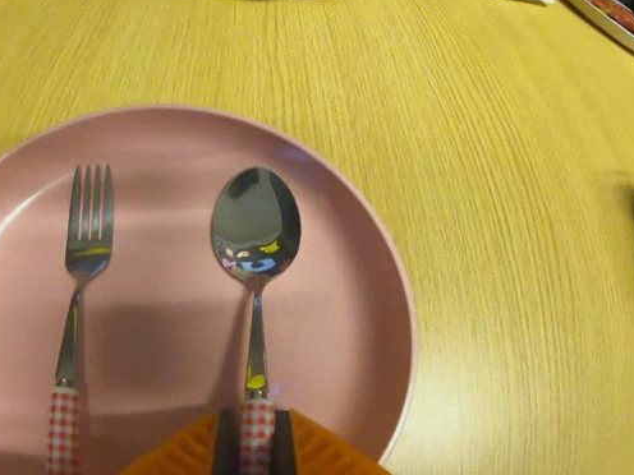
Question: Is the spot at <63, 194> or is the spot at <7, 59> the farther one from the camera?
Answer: the spot at <7, 59>

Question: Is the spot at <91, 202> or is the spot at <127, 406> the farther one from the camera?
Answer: the spot at <91, 202>

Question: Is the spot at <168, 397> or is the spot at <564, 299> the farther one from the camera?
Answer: the spot at <564, 299>

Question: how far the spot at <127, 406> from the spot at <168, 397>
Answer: 1.7 centimetres

